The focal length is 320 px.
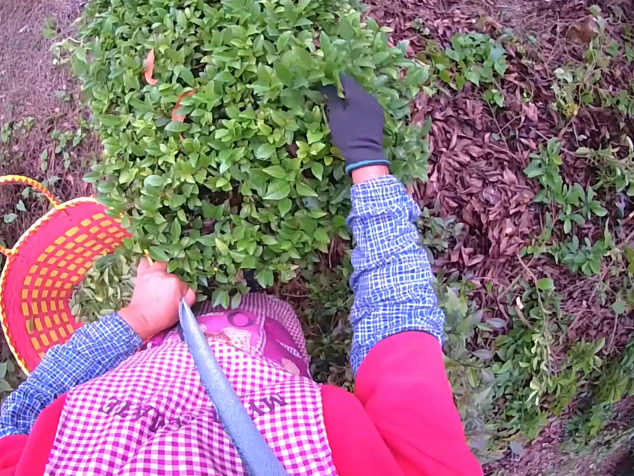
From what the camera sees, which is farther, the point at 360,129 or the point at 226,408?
the point at 360,129

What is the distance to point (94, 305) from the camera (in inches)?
25.49

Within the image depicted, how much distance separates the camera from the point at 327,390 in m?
0.278

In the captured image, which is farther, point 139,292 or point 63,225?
point 63,225

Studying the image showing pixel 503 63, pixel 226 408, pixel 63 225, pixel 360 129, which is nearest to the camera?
pixel 226 408

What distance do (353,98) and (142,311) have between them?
416 millimetres

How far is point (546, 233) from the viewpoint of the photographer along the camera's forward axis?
0.964 meters

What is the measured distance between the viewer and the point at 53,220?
0.443 meters

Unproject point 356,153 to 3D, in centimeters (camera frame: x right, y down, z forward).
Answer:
(5.3, -11.0, 40.0)

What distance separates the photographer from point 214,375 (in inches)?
11.14

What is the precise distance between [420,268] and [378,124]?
0.199 meters

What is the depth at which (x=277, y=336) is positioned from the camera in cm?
56.3

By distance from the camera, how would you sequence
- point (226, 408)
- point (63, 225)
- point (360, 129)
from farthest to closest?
point (63, 225)
point (360, 129)
point (226, 408)

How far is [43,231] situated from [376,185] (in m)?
0.605

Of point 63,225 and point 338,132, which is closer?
point 338,132

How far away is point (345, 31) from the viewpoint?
0.406 m

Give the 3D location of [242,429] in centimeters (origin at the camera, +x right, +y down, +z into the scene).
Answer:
(-5.6, 16.1, 22.0)

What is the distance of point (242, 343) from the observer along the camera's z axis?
1.406ft

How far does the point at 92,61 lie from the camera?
0.374 metres

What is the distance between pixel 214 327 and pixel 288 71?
39.9cm

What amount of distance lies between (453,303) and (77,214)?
821 millimetres

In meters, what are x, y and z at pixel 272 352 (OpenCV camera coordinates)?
(-0.064, 0.175, 0.452)

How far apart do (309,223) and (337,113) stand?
17.9 centimetres
